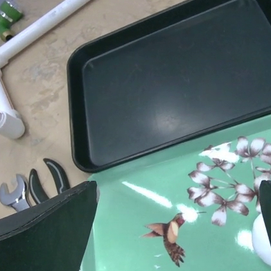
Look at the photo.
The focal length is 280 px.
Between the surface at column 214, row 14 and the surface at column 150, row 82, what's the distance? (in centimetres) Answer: 15.6 cm
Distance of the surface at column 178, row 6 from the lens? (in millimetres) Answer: 448 mm
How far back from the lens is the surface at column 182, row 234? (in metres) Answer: 0.318 m
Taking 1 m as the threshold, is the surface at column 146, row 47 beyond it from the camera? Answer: no
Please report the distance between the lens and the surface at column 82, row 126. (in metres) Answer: 0.446 m
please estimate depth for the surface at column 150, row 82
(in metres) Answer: 0.435 m
